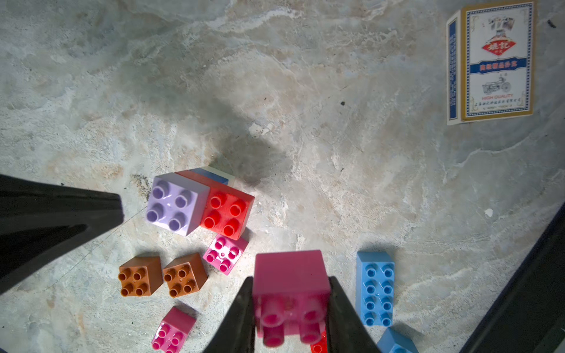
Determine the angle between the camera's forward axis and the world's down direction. 10°
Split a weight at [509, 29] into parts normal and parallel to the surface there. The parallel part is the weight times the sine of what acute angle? 5°
